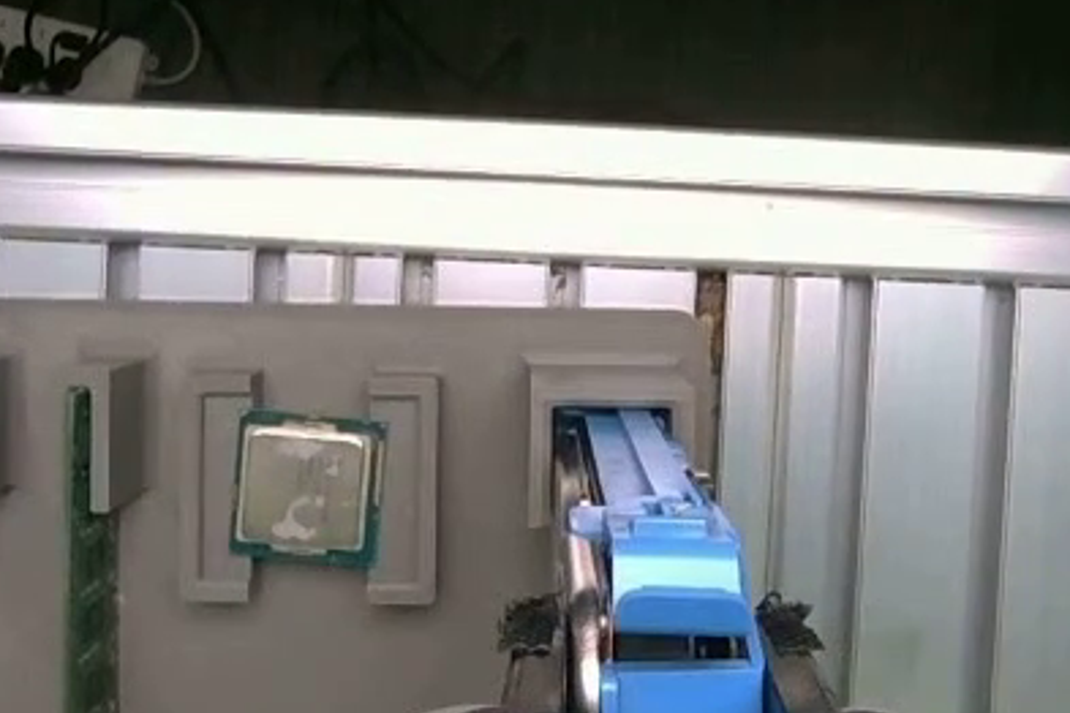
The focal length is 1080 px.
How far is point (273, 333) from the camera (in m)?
0.280
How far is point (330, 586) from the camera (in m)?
0.282
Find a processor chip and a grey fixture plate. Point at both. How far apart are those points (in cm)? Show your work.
Processor chip: at (309, 488), depth ~ 26.9 cm
Grey fixture plate: at (469, 360), depth ~ 28.2 cm
Offset across the image ~ 5.0 cm
Depth offset = 28.2 - 26.9 = 1.3 cm
Total distance = sqrt(offset across the image**2 + depth offset**2) = sqrt(5.0**2 + 1.3**2) = 5.2 cm
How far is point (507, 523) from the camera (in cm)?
28.4
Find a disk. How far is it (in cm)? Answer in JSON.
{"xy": [676, 673], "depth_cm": 13.2}
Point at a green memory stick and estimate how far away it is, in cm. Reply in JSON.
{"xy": [91, 608], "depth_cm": 26.4}
